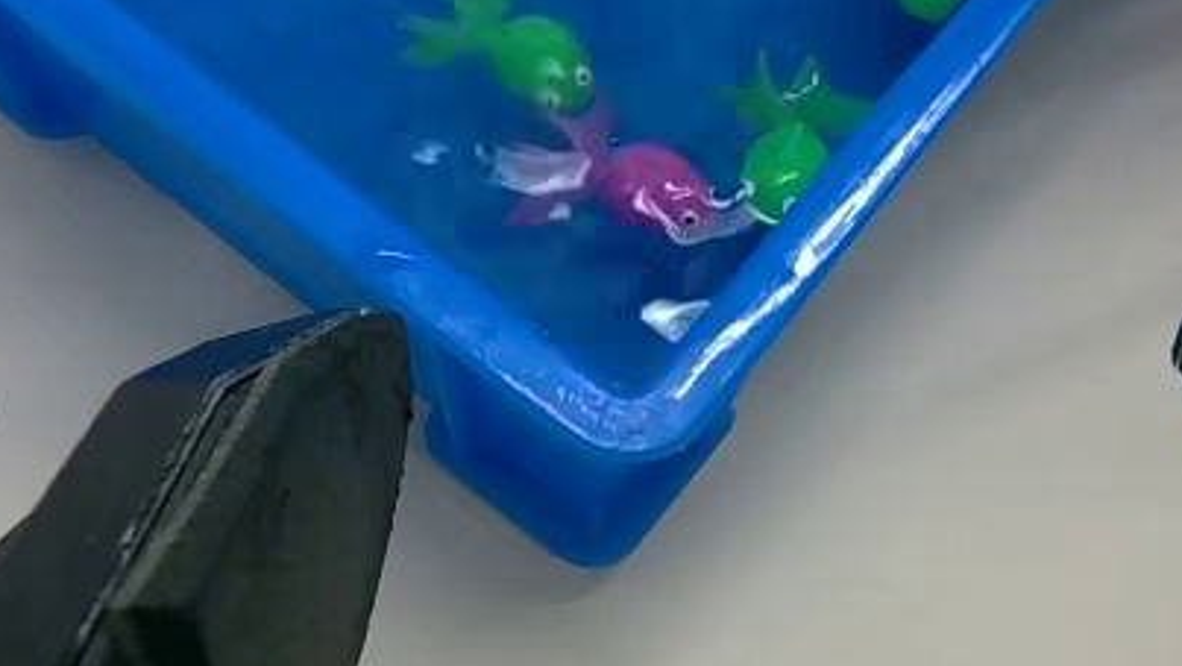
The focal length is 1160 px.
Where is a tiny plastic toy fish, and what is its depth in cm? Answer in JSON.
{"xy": [649, 186], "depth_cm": 22.2}
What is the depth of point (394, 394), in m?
0.098
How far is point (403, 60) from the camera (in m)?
0.228
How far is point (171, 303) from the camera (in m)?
0.219
